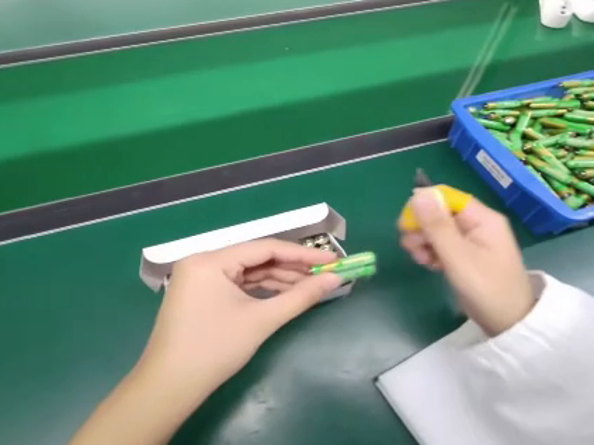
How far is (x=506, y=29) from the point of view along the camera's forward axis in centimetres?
73.2

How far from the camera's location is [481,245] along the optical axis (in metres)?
0.26

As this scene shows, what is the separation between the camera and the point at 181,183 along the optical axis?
433 millimetres

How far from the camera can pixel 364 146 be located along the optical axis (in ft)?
1.50

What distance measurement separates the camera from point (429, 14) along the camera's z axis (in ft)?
2.26

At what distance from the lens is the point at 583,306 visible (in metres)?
0.27

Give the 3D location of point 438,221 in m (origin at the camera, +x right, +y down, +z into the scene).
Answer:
(0.087, -0.003, 0.272)

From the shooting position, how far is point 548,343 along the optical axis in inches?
10.22

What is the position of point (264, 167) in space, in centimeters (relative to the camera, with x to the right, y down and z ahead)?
(-3.3, -7.5, 44.3)

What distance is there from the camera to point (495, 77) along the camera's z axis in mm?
660

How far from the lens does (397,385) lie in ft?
1.09

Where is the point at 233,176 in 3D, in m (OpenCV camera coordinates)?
(-0.063, -0.063, 0.441)
